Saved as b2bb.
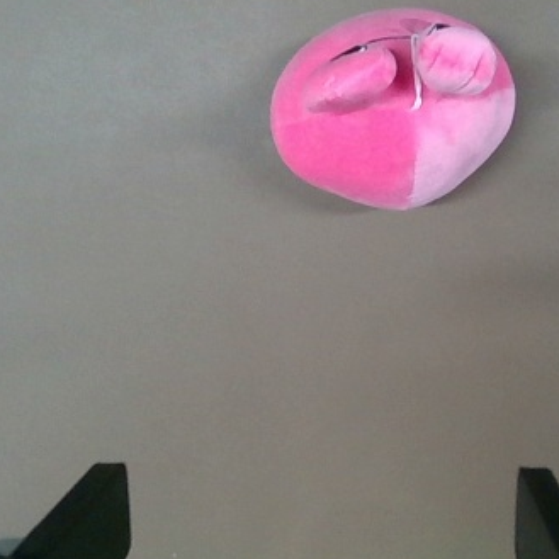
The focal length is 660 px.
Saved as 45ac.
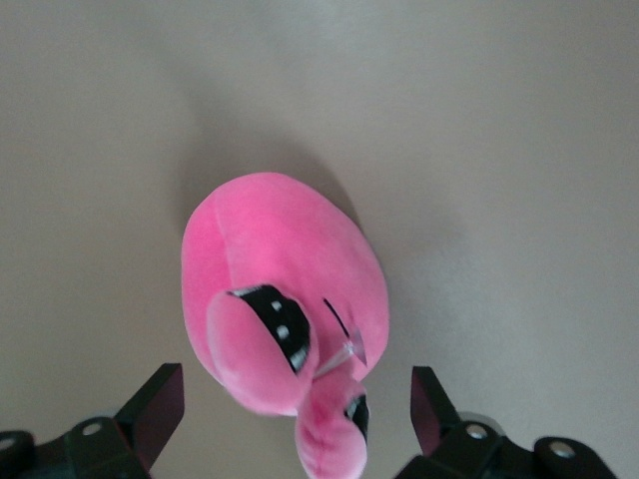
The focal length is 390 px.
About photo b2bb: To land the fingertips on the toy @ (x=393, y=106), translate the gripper 28 millimetres right, 139 millimetres up and 278 millimetres forward.
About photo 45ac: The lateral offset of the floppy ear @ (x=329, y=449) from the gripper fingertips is 14 millimetres right.
